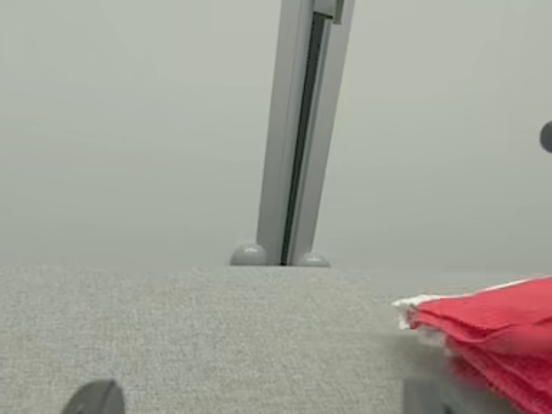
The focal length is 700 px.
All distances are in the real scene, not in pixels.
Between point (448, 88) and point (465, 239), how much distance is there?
0.173 meters

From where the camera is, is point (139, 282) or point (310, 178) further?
point (310, 178)

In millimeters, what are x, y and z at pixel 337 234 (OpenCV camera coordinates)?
(67, 30, 772)

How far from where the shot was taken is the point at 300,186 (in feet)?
2.487

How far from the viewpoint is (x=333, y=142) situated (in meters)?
0.734

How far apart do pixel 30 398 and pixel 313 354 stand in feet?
0.424

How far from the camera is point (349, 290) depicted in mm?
410

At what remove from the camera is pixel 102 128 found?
2.290 feet

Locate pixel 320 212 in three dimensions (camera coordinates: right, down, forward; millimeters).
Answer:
(47, 7, 761)

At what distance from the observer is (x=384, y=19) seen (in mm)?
697

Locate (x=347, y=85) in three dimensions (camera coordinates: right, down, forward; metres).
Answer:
(0.069, -0.115, 0.715)

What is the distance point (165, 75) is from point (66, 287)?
0.347 meters

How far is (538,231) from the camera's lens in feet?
2.656

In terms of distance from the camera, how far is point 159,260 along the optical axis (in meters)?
0.761

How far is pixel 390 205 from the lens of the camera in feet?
2.520

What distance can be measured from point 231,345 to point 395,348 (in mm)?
80

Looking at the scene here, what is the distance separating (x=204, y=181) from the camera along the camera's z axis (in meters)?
0.737

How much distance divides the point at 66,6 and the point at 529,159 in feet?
1.588

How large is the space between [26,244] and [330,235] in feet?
1.043
